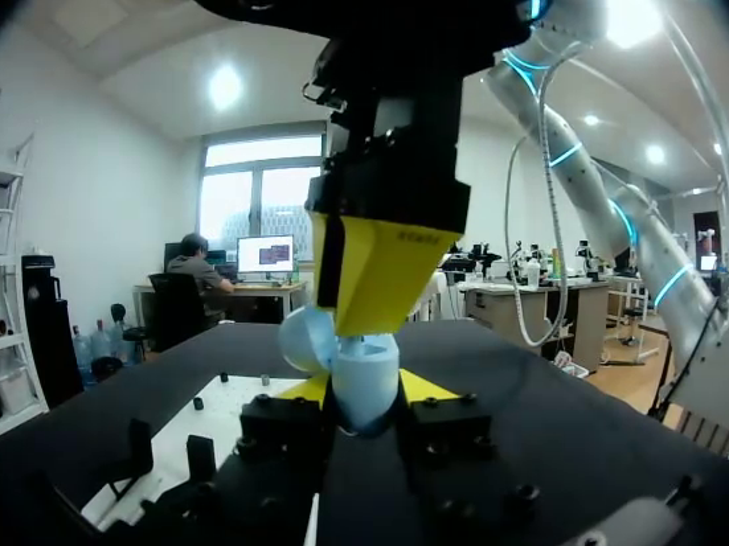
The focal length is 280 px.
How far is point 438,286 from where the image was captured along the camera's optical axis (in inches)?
45.08

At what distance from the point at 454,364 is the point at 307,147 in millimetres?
2972

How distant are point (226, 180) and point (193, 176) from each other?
50.0 centimetres

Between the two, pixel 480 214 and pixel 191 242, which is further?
pixel 480 214

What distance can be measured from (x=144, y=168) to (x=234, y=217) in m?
1.209

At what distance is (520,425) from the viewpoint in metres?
0.211

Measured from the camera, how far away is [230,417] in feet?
0.765

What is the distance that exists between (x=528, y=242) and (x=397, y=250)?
3206 millimetres

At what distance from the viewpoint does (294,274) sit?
2.447m

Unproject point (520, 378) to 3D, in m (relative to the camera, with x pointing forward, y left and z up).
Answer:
(0.314, -0.210, -0.144)

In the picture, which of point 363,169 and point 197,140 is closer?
point 363,169

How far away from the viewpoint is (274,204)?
285.2 cm

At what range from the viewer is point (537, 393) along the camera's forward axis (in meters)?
0.265

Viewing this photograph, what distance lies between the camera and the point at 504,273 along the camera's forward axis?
2037 millimetres

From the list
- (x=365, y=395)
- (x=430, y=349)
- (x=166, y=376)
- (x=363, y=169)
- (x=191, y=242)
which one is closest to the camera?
(x=363, y=169)

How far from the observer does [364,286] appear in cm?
6.8

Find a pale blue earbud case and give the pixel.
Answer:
(368, 369)

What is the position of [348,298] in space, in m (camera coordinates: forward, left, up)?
(0.071, 0.004, -0.006)
